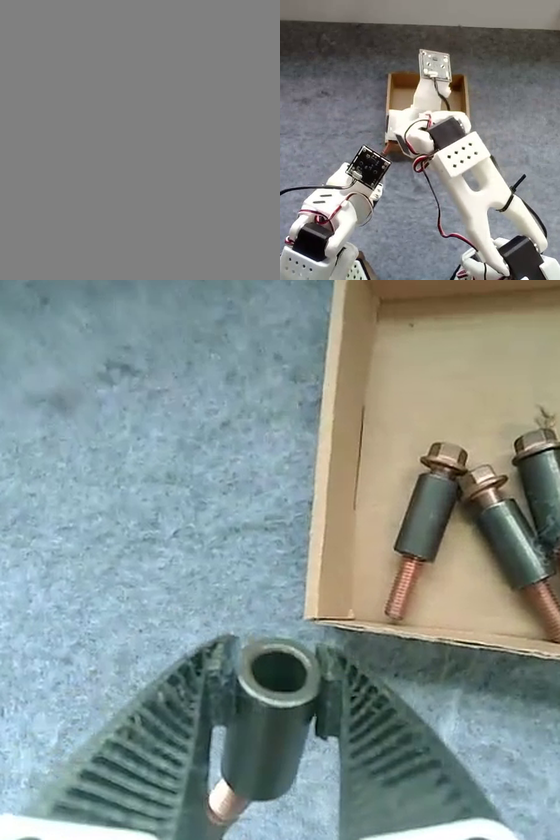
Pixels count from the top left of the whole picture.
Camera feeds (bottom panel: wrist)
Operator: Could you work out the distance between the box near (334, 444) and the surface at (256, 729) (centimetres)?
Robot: ~13.7 centimetres
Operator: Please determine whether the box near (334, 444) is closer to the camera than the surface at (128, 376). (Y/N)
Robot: Y
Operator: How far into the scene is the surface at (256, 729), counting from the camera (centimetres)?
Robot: ~11.2 centimetres
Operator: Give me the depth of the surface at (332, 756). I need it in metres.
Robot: ~0.238 metres
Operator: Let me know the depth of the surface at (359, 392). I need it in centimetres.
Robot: ~24.4 centimetres
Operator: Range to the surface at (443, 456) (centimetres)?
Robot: ~22.1 centimetres
